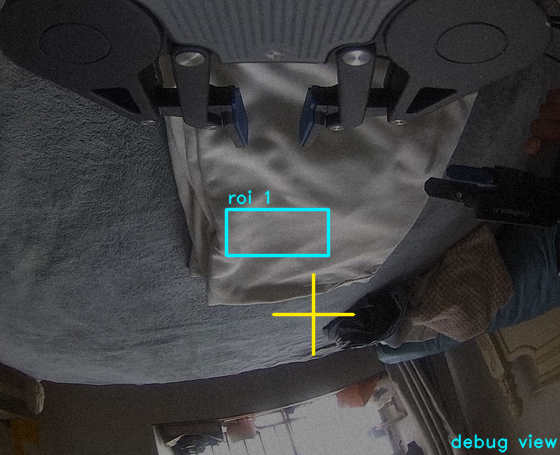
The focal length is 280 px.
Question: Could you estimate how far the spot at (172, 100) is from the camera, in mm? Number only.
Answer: 79

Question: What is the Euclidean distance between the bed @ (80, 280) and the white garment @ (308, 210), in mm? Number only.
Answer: 269

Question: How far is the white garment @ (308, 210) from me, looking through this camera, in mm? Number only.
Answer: 240

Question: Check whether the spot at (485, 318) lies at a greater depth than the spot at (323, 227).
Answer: Yes.

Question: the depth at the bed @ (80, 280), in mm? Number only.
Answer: 267

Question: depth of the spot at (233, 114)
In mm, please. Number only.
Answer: 91

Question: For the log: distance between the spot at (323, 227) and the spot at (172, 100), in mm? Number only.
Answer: 204

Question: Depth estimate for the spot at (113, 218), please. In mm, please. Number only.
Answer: 218

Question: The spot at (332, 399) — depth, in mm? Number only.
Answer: 1712

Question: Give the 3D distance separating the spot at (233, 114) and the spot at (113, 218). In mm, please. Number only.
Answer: 184

